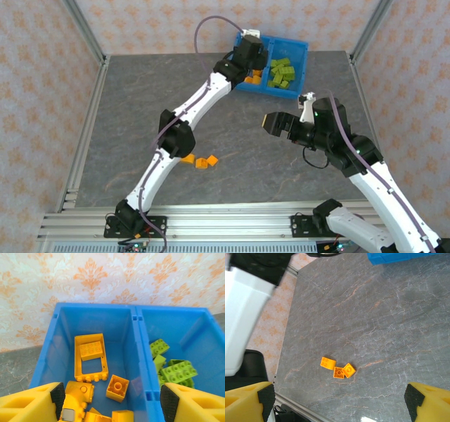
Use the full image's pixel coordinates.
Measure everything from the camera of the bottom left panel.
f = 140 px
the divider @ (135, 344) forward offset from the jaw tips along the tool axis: 13 cm
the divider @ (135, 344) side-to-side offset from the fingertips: right by 4 cm
